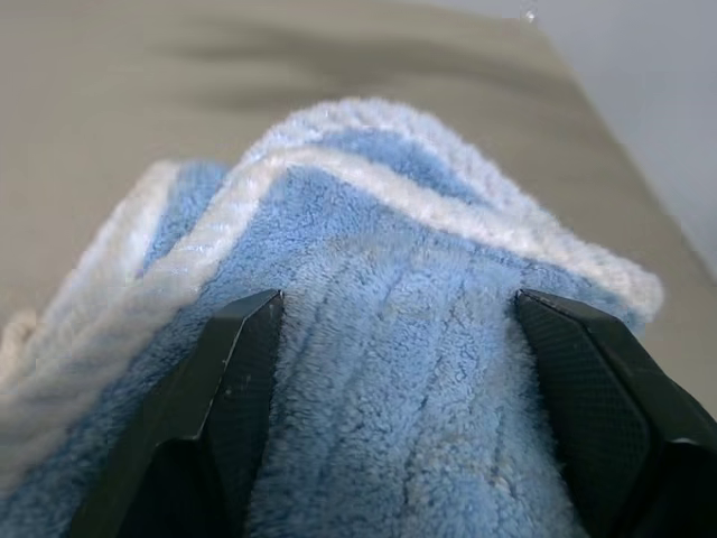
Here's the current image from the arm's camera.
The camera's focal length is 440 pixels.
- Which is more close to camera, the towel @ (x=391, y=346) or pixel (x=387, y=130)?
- The towel @ (x=391, y=346) is closer.
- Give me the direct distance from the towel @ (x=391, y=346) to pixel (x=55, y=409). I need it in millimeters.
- Around 60mm.
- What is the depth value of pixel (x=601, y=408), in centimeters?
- That's 7.0cm.
